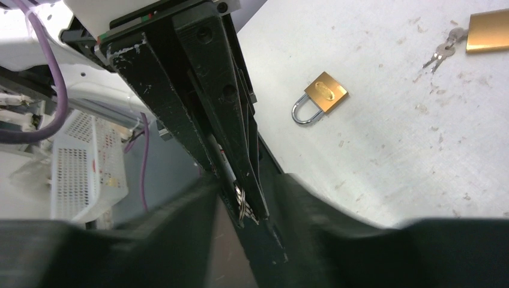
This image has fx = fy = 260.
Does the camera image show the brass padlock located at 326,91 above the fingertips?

yes

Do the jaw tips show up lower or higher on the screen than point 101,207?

higher

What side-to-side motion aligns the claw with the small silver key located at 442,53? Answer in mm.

right by 281 millimetres

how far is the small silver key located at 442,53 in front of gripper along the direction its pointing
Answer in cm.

25.9 centimetres

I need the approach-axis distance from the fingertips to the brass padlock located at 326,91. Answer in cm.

28.0 centimetres

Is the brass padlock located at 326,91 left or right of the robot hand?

right

